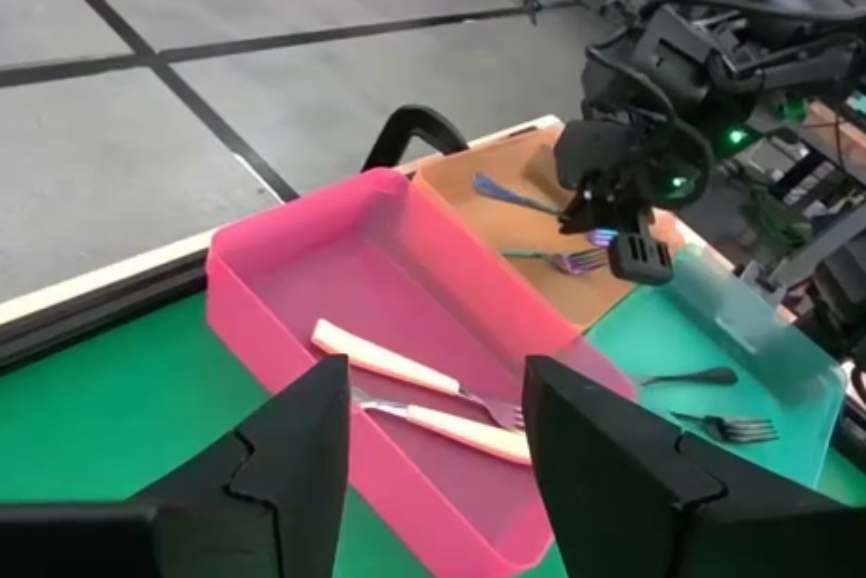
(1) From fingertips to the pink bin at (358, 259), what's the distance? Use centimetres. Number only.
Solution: 38.3
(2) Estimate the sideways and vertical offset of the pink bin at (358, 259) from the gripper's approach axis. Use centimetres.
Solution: left by 3.1, then down by 9.8
